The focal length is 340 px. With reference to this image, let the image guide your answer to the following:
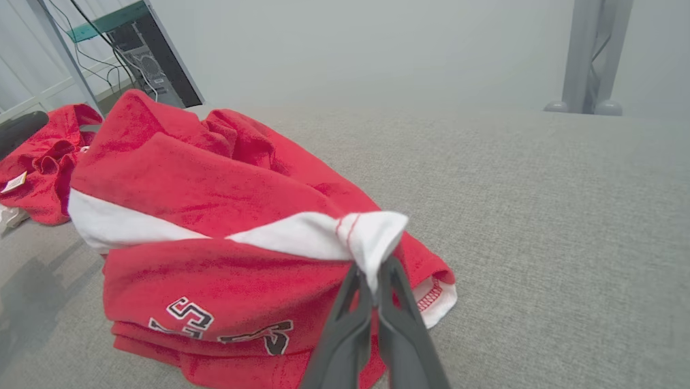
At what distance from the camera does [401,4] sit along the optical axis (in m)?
0.61

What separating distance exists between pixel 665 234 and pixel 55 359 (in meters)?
0.40

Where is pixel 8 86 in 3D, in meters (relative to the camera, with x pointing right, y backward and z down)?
(-2.157, -2.301, -0.688)

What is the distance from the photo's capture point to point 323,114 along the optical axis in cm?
43.7

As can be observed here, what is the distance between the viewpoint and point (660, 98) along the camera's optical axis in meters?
0.47

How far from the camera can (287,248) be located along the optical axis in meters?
0.13

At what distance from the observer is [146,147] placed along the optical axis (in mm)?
186

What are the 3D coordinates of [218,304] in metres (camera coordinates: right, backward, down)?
(-0.052, -0.136, 0.045)

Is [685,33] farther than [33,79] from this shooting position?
No

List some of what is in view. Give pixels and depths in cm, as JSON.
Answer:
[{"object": "red garment", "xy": [207, 238], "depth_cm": 15.0}, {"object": "metal post", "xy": [592, 41], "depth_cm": 49.1}]

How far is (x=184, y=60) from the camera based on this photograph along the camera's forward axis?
3.374 ft

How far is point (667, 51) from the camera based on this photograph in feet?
1.45

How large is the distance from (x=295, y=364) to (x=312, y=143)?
250 mm

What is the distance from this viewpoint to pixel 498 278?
169mm

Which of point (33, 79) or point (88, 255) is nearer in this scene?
point (88, 255)

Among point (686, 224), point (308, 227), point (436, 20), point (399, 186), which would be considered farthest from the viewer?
point (436, 20)

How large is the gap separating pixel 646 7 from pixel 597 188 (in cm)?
41.2

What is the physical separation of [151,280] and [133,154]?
0.07 metres
